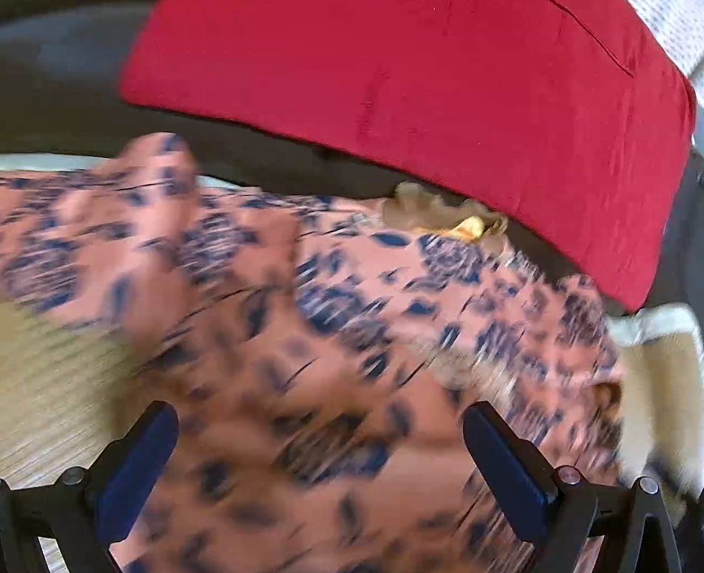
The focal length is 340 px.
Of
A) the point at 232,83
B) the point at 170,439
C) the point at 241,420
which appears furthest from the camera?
the point at 232,83

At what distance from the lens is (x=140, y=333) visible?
151 mm

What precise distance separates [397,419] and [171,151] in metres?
0.229

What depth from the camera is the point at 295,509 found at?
0.142 metres

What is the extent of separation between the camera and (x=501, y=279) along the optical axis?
0.989 feet

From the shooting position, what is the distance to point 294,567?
0.402 ft

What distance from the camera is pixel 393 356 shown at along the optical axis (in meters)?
0.221

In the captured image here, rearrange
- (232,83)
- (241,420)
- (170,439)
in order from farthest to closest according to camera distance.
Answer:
(232,83) > (241,420) > (170,439)

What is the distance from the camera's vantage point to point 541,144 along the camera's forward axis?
0.992 ft

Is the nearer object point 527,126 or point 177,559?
point 177,559

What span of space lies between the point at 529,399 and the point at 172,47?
420 mm

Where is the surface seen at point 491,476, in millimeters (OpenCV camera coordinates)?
(43, 56, 83)

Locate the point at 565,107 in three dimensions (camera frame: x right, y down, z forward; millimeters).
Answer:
(248, -204, 287)

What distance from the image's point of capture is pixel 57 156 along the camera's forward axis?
221 millimetres

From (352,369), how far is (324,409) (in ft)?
0.109

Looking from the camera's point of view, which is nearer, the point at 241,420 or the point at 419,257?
the point at 241,420

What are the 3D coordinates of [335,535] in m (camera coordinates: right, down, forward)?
(-0.005, 0.127, 0.138)

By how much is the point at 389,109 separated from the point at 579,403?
0.325 metres

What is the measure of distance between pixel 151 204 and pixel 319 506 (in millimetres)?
194

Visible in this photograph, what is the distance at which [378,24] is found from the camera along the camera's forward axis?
0.795ft

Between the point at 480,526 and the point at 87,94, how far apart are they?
1.510 ft

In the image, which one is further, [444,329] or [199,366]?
[444,329]

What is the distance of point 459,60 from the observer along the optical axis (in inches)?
10.44
